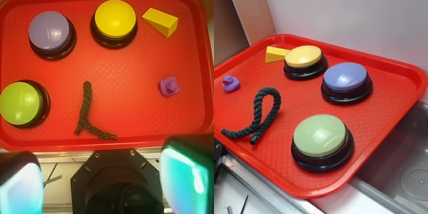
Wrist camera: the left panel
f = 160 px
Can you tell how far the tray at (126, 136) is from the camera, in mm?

Its depth is about 313mm.

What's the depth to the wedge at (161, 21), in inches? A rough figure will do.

13in or so.

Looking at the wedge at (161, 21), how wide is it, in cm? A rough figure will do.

Somewhere near 4cm.

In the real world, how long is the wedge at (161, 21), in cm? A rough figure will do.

around 7cm

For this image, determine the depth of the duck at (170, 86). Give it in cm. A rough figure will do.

It's roughly 31cm from the lens.

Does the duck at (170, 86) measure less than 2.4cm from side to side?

no

